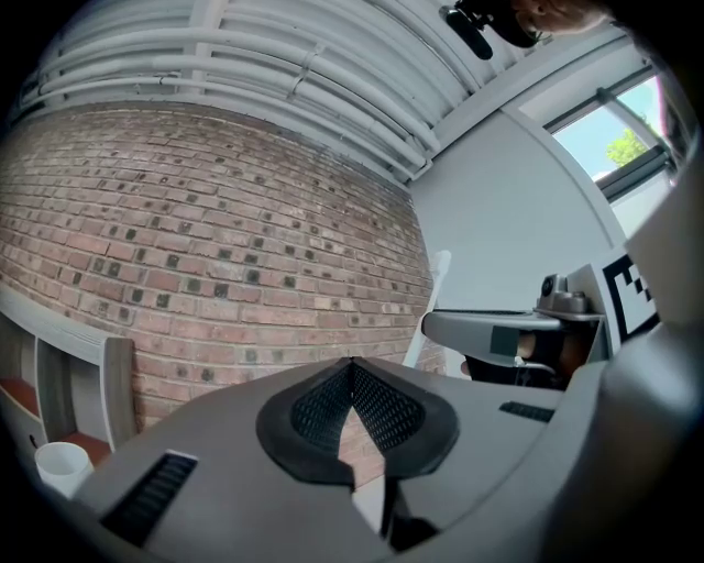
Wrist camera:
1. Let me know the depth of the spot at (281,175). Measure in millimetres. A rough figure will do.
630 millimetres
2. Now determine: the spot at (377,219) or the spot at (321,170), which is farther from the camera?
the spot at (377,219)
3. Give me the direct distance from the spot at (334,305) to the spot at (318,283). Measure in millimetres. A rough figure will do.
99 millimetres
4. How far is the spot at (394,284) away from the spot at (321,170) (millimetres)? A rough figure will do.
713 millimetres
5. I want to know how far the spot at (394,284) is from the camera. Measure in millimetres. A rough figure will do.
821 millimetres
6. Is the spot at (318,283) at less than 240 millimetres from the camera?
no
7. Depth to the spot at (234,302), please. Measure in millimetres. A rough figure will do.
411 millimetres
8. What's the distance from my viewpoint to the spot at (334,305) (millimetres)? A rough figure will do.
593 millimetres
